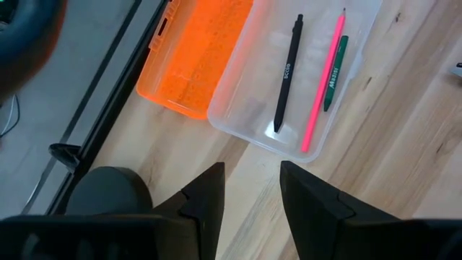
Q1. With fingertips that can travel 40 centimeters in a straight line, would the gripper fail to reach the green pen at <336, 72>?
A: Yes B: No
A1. B

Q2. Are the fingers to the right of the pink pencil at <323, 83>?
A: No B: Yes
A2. A

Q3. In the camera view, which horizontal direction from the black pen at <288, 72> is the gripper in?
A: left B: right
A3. A

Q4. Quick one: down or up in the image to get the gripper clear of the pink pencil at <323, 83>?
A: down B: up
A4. A

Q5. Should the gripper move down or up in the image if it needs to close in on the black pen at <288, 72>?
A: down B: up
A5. B

